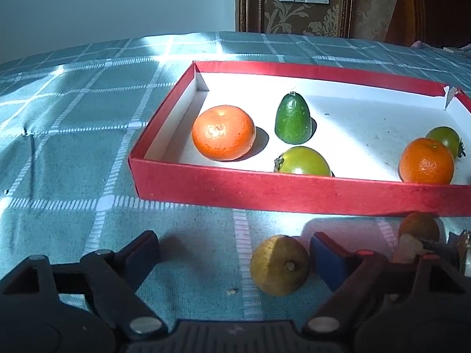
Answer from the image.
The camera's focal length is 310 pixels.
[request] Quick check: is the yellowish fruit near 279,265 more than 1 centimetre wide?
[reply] yep
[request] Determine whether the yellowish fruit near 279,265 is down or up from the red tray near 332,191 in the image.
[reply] down
